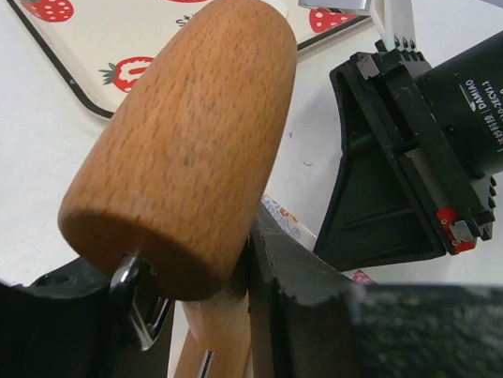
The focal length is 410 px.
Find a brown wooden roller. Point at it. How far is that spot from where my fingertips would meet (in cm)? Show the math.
Where the fingertips would meet: pixel (212, 204), depth ≈ 14.9 cm
Brown wooden roller: pixel (160, 200), depth ≈ 6.5 cm
Ahead = object depth − fingertip depth = 6.5 − 14.9 = -8.4 cm
Right of the fingertips ≈ -0.5 cm
Down from the fingertips ≈ -1.0 cm
Distance = √(ahead² + right² + down²) = √((-8.4)² + (-0.5)² + (-1.0)²) = 8.5 cm
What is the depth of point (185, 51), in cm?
8.4
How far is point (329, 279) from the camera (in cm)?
7.0
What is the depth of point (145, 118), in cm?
7.3
